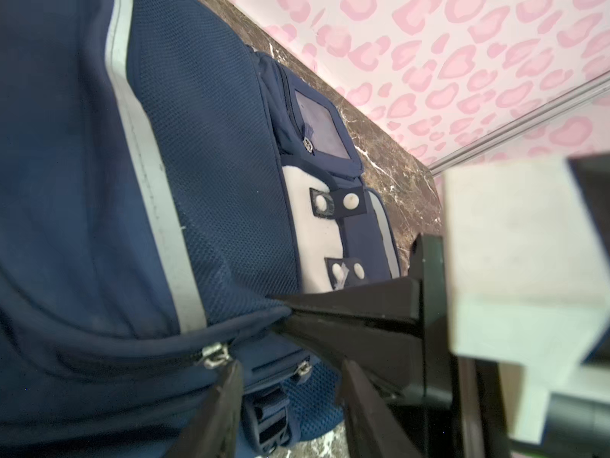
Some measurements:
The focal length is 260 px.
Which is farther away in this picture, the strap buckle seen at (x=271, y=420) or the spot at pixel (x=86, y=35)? The strap buckle seen at (x=271, y=420)
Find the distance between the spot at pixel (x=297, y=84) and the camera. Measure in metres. Around 0.276 metres
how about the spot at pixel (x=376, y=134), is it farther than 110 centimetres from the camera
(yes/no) No
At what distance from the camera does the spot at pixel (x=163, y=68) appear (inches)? Around 5.9 inches
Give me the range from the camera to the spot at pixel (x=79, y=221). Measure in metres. Around 0.092 metres
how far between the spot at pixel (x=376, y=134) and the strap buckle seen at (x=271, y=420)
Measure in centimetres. Around 60.9 centimetres
